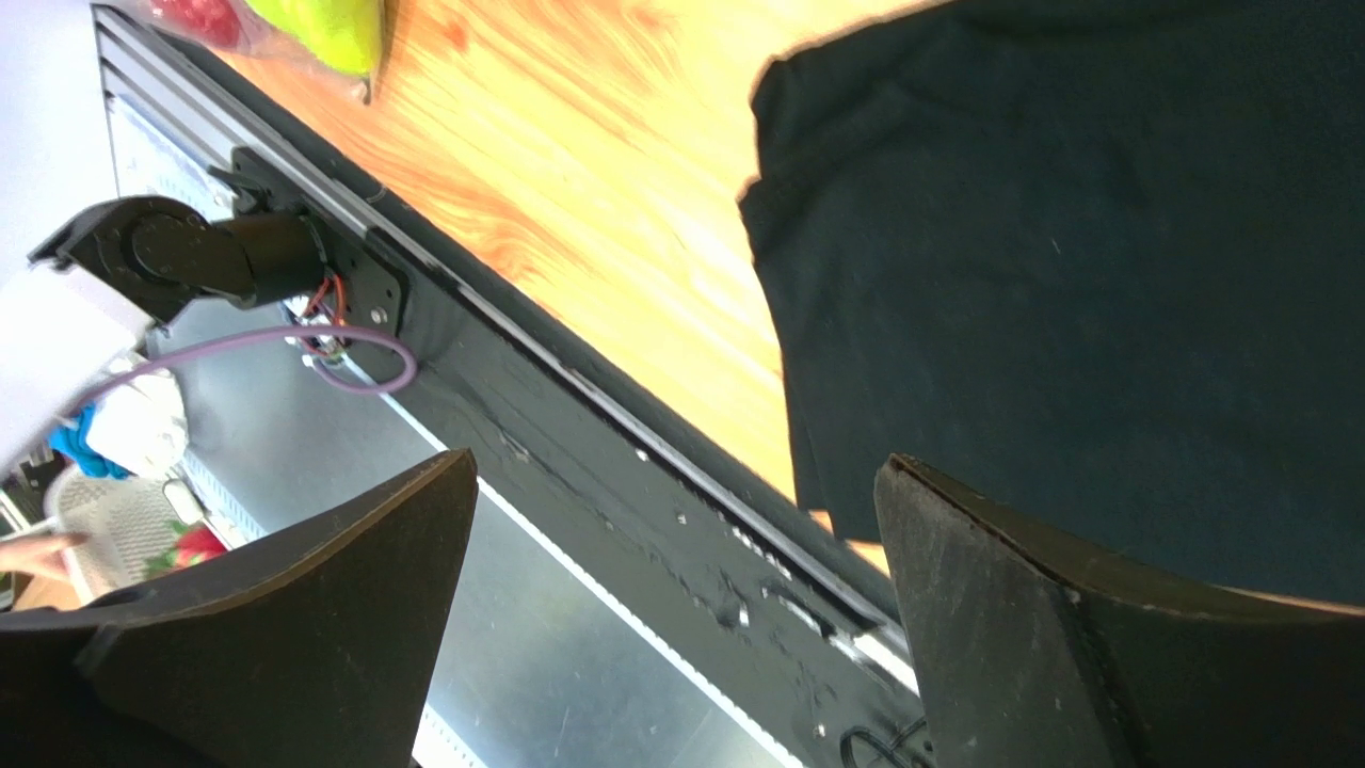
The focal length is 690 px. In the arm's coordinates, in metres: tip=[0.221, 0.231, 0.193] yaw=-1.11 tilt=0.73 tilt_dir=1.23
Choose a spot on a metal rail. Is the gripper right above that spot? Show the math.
Metal rail: pixel (576, 384)
Where the gripper would land: (890, 291)
Gap right in the picture ~ -0.192 m
Gap up in the picture ~ -0.089 m
Picture right, in the arm's axes = (cos(yaw), sin(yaw)) = (cos(-1.11), sin(-1.11)) = (0.445, -0.896)
Picture up, in the arm's axes = (-sin(yaw), cos(yaw)) = (0.896, 0.445)
Move = gap right * picture right + gap up * picture up = -0.192 * (0.445, -0.896) + (-0.089) * (0.896, 0.445) = (-0.165, 0.132) m
Goal = tip + move = (0.221, 0.231) + (-0.165, 0.132) = (0.056, 0.363) m
Length of the move = sqrt((-0.165)**2 + 0.132**2) = 0.211 m
Lined up (within 0.02 m)? 0.211 >= 0.02, so no
